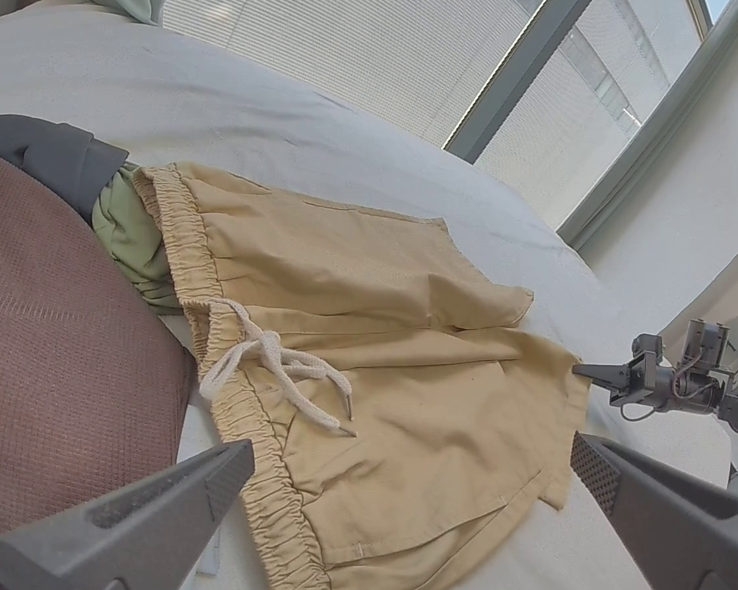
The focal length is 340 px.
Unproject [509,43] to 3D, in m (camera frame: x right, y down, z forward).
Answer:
(0.582, -1.073, 1.157)

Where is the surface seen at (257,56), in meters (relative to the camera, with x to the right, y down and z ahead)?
(-0.391, -0.782, 0.964)

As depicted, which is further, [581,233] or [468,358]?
[581,233]

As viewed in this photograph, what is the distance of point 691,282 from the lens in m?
1.41

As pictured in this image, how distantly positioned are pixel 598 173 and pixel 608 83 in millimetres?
592

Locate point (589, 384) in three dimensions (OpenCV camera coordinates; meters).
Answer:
(0.287, 0.123, 0.390)

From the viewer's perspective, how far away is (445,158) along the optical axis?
118.8 centimetres

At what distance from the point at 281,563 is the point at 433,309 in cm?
24.6

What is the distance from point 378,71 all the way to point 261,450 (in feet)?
4.34

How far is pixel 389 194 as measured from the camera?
594mm

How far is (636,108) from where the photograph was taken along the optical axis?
144.7 centimetres

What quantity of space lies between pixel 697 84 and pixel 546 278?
1.88m

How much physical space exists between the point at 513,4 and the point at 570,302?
125.7 centimetres

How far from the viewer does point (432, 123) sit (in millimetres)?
1356

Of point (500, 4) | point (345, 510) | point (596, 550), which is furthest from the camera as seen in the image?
point (500, 4)

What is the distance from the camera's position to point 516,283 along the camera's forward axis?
0.60 meters

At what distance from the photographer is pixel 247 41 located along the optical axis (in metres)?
0.92

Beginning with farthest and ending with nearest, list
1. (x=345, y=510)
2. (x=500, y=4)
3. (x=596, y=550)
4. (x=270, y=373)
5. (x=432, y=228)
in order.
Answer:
(x=500, y=4) → (x=432, y=228) → (x=596, y=550) → (x=270, y=373) → (x=345, y=510)

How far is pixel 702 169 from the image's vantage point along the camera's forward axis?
1317mm

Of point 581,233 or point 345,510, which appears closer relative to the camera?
point 345,510

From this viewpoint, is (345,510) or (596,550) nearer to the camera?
(345,510)

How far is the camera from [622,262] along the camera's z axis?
1.74m

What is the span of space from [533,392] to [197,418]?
0.35 m
